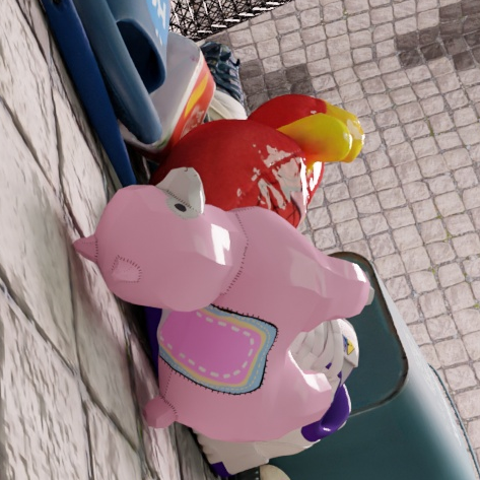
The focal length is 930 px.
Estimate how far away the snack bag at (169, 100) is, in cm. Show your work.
Opposite edges: (200, 47), (145, 154)
Actual size: about 8.3 cm
Size in the image = sqrt((200 - 145)^2 + (154 - 47)^2) = 120 px
Distance = focal length * actual size / size in the image = 930 * 8.3 / 120 = 64.3 cm
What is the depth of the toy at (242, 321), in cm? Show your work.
Opposite edges: (109, 289), (373, 289)
Actual size: about 12.2 cm
Size in the image = 373 - 109 = 264 px
Distance = focal length * actual size / size in the image = 930 * 12.2 / 264 = 43.0 cm
